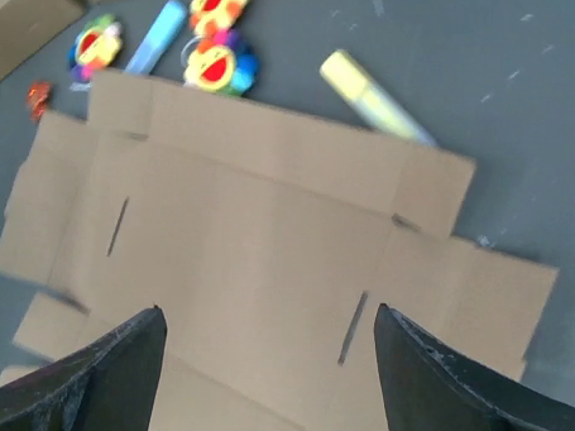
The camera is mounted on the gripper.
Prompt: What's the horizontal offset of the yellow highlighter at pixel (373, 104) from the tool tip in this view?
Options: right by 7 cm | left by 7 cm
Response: right by 7 cm

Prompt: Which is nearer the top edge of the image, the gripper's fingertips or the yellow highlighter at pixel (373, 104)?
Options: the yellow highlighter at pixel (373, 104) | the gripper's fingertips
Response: the yellow highlighter at pixel (373, 104)

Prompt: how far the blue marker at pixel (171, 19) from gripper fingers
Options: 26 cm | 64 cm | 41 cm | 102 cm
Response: 41 cm

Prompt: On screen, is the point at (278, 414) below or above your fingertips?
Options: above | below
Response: below

